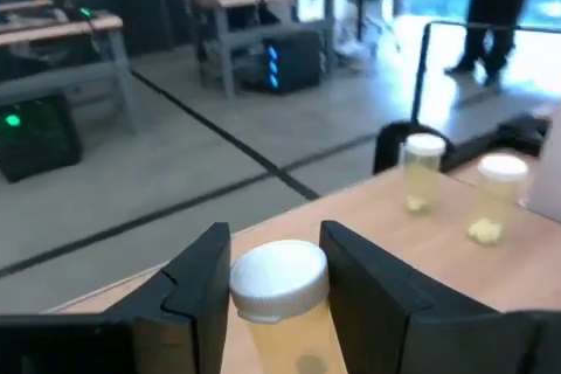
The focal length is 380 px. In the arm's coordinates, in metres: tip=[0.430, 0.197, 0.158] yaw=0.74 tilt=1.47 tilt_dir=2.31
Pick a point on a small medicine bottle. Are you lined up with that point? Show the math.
Small medicine bottle: pixel (278, 291)
Spot straight below the gripper: (273, 240)
Offset right in the image ≈ -0.001 m
Offset up in the image ≈ -0.023 m
Image right, in the arm's axes = (cos(yaw), sin(yaw)) = (cos(0.74), sin(0.74)) = (0.738, 0.674)
Image up, in the arm's axes = (-sin(yaw), cos(yaw)) = (-0.674, 0.738)
Move = offset right × image right + offset up × image up = -0.001 × (0.738, 0.674) + (-0.023) × (-0.674, 0.738) = (0.015, -0.018) m
Target = tip + move = (0.430, 0.197) + (0.015, -0.018) = (0.445, 0.179) m
Length of the move = √(0.015² + (-0.018)²) = 0.023 m
Lined up (within 0.02 m)? 0.023 ≥ 0.02, so no
